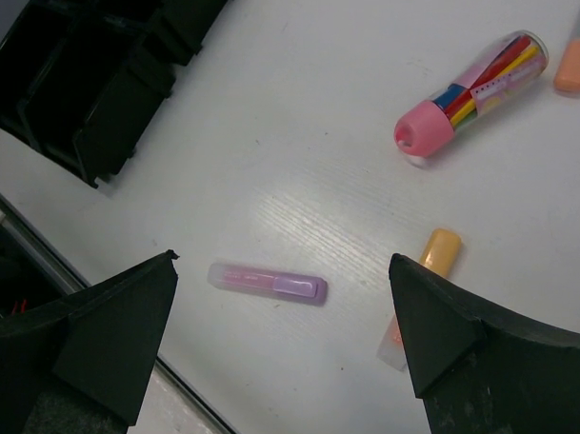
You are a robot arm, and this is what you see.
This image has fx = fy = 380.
Which is closer to the camera if you compare the bench at (316, 132) and the surface at (22, 233)?
bench at (316, 132)
Measure how much further back the surface at (30, 242) is relative to the surface at (177, 423). (Unit: m)
0.134
What's the depth to the surface at (495, 124)? (Unit: m)
0.328
What depth would a depth sensor at the camera report for the surface at (17, 272)? (Unit: m)
0.445
How far does the camera sit from the surface at (171, 29)? (Unit: m)
0.435
I'd like the distance from the camera to the surface at (306, 21). (Unit: m)
0.436
Please compute the straight-line distance between the surface at (495, 124) and the bench at (316, 132). (Unit: m)
0.167
